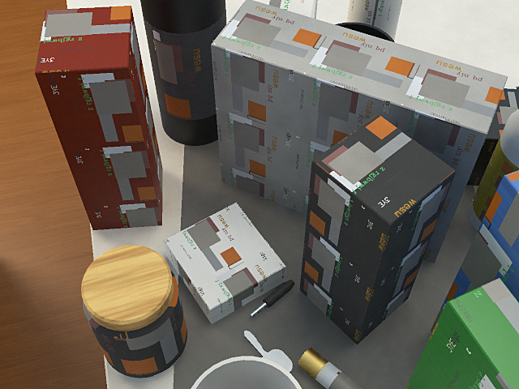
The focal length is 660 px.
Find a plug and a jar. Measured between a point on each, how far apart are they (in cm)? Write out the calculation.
Plug: pixel (274, 297), depth: about 58.5 cm
Jar: pixel (135, 310), depth: about 47.4 cm
Difference across the image: about 10.2 cm
Depth difference = 58.5 - 47.4 = 11.1 cm
Straight-line distance = sqrt(difference across the image^2 + depth difference^2) = sqrt(10.2^2 + 11.1^2) = 15.1 cm
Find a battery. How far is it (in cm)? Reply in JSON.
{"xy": [325, 371], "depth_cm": 53.4}
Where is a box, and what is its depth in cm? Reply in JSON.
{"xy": [329, 93], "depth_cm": 50.9}
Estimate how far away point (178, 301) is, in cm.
50.5
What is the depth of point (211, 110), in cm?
66.6
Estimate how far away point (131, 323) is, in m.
0.471
